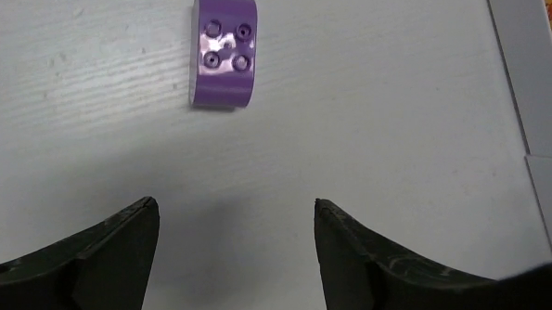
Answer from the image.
- the purple lego at (224, 19) z distance from camera: 0.189 metres
- the purple lego at (224, 19) left-right offset: left by 0.007 metres
